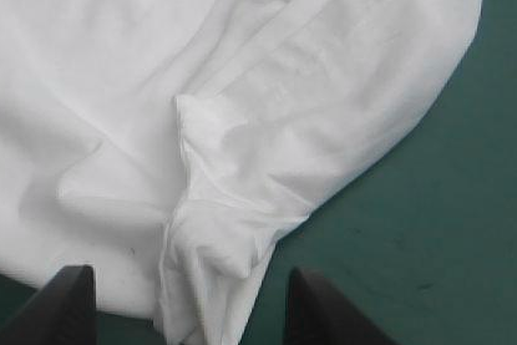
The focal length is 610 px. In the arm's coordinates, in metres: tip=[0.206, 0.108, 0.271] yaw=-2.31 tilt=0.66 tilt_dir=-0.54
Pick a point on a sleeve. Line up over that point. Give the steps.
Sleeve: at (346, 66)
Going straight down, the gripper lands at: (240, 322)
Gap right in the image: about 0.056 m
Gap up in the image: about 0.128 m
Image right, in the arm's axes = (cos(yaw), sin(yaw)) = (cos(-2.31), sin(-2.31)) = (-0.674, -0.739)
Image up, in the arm's axes = (-sin(yaw), cos(yaw)) = (0.739, -0.674)
Move = gap right * image right + gap up * image up = 0.056 * (-0.674, -0.739) + 0.128 * (0.739, -0.674) = (0.057, -0.128) m
Goal = tip + move = (0.206, 0.108) + (0.057, -0.128) = (0.263, -0.020) m
Distance to move = sqrt(0.057^2 + (-0.128)^2) = 0.140 m
Lined up before the move (within 0.02 m)? 0.140 >= 0.02, so no
